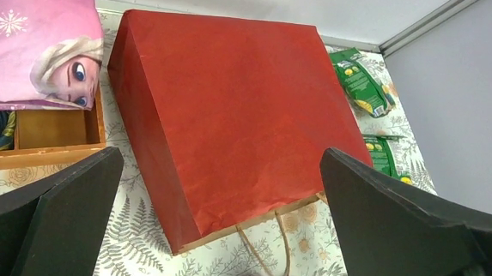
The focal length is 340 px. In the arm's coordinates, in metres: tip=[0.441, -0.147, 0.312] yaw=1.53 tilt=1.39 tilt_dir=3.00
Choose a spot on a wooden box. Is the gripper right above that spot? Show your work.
Wooden box: at (50, 136)
Where the gripper would land: (98, 237)
Error right in the image ≈ -0.075 m
Error up in the image ≈ 0.108 m
Image right, in the arm's axes = (cos(yaw), sin(yaw)) = (cos(1.53), sin(1.53)) = (0.041, 0.999)
Image up, in the arm's axes = (-sin(yaw), cos(yaw)) = (-0.999, 0.041)
Move = error right × image right + error up × image up = -0.075 × (0.041, 0.999) + 0.108 × (-0.999, 0.041) = (-0.111, -0.070) m
New position = tip + move = (0.441, -0.147) + (-0.111, -0.070) = (0.330, -0.217) m
Distance to move = √((-0.111)² + (-0.070)²) = 0.131 m
Lined up (within 0.02 m)? 0.131 ≥ 0.02, so no
